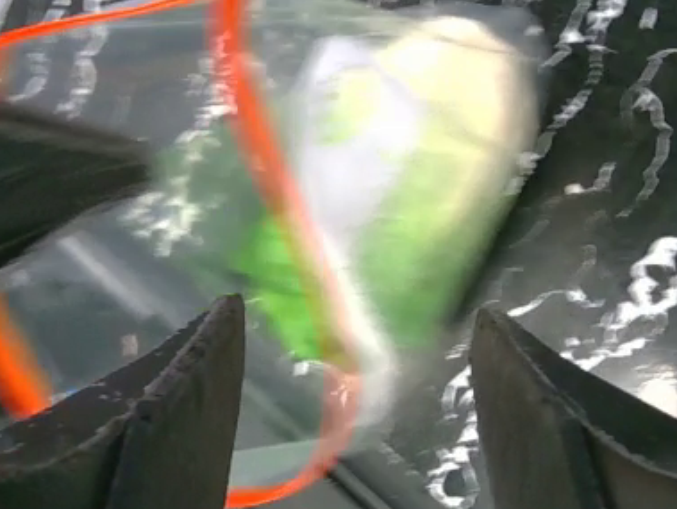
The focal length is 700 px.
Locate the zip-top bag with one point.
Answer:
[370, 188]

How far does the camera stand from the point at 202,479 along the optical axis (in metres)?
0.12

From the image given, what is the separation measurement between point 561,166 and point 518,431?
0.971ft

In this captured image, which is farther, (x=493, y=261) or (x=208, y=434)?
(x=493, y=261)

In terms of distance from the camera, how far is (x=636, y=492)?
0.06 metres

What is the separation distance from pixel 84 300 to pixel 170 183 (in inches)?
4.31

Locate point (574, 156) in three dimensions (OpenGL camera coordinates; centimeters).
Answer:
(12.8, 5.3, -37.4)

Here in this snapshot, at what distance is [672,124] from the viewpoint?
350mm

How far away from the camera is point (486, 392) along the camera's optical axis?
0.438ft

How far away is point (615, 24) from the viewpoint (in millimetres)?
360

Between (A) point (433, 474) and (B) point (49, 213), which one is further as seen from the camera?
(A) point (433, 474)

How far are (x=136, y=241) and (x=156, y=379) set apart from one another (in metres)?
0.44

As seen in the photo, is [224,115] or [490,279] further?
[224,115]

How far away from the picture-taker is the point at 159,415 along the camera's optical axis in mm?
94

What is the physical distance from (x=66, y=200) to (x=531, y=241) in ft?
0.85

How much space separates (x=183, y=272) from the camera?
50.8 cm

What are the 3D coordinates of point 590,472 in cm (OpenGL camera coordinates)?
(2.7, -2.3, -7.4)

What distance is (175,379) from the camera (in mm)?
103
